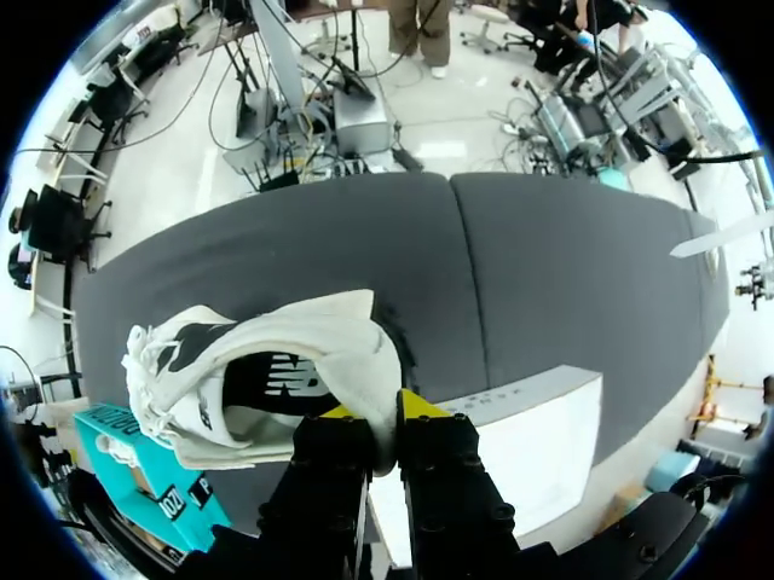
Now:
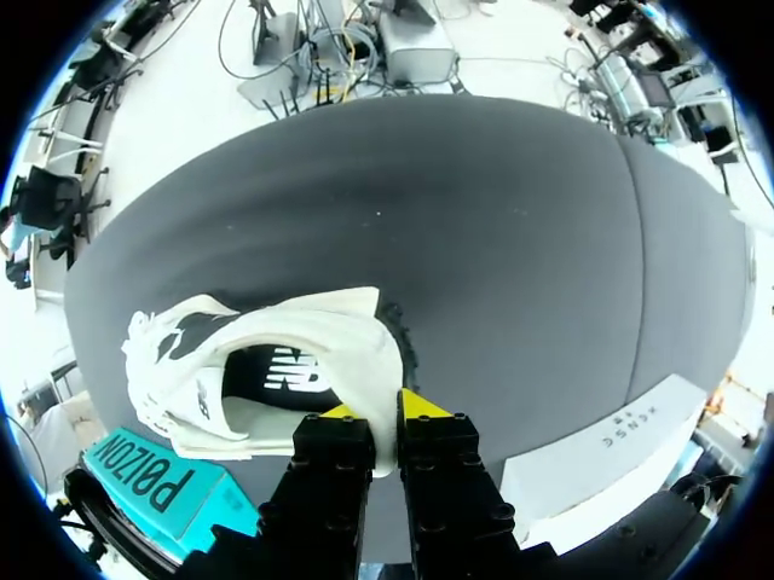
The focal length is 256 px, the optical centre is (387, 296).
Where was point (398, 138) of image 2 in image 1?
[282, 213]
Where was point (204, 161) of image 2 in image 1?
[195, 221]
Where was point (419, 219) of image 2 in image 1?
[287, 254]
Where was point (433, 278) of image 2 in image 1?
[293, 283]
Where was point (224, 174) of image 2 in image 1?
[204, 230]
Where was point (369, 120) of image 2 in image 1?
[271, 204]
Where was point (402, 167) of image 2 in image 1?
[282, 228]
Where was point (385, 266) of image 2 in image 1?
[271, 278]
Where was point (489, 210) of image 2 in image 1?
[324, 246]
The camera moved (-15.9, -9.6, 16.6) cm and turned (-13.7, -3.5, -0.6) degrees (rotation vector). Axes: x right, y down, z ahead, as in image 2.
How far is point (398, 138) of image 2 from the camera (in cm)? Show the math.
In image 1: (282, 213)
Lens distortion: too large to triangulate
Estimated depth ≈ 18.5 cm
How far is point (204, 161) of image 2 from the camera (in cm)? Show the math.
In image 1: (195, 221)
Lens distortion: too large to triangulate
Estimated depth ≈ 18.8 cm
